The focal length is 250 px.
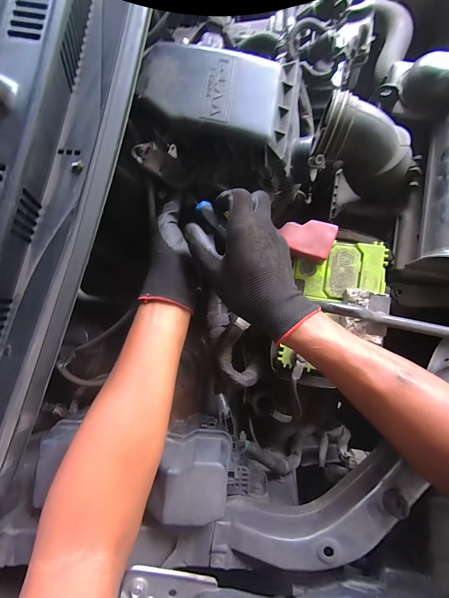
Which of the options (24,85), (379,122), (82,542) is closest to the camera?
(82,542)

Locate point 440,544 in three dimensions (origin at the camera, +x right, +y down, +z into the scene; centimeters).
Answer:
(23.2, 26.3, 26.9)

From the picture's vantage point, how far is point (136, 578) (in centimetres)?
23.8

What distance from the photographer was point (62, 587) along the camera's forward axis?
0.587 feet

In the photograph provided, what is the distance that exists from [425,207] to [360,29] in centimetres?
32.7

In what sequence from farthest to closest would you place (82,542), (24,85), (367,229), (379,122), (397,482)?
1. (367,229)
2. (379,122)
3. (397,482)
4. (24,85)
5. (82,542)

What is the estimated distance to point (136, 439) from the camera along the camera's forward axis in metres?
0.23

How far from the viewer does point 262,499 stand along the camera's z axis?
1.048ft

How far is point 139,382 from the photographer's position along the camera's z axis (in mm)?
248

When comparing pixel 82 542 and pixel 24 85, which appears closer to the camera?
pixel 82 542

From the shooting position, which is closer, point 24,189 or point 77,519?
point 77,519

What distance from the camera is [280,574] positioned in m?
0.28

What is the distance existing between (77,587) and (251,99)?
0.47 meters

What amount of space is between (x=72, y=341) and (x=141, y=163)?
11.88 inches

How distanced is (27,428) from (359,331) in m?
0.37

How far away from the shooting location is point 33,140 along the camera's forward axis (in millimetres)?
230

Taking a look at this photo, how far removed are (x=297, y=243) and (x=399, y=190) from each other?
0.586ft

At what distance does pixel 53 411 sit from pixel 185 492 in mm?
252

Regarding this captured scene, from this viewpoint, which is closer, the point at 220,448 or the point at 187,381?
the point at 220,448

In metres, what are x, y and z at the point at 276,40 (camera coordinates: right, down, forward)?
(0.077, -0.379, 0.367)

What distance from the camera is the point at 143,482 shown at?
0.768ft

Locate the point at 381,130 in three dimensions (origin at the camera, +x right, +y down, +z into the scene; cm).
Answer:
(19.1, -20.5, 30.5)

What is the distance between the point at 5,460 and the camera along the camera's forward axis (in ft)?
0.73
